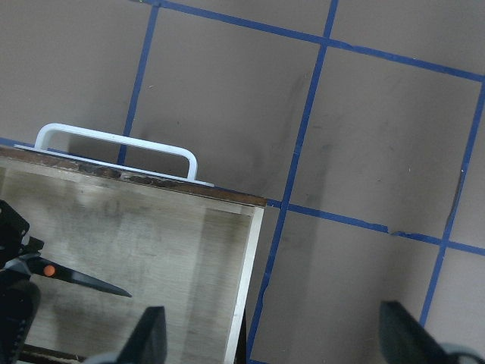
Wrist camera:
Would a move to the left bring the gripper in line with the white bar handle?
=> Yep
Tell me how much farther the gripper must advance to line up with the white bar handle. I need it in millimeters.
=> 206 mm
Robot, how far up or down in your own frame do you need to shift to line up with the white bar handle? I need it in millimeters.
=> 90 mm up
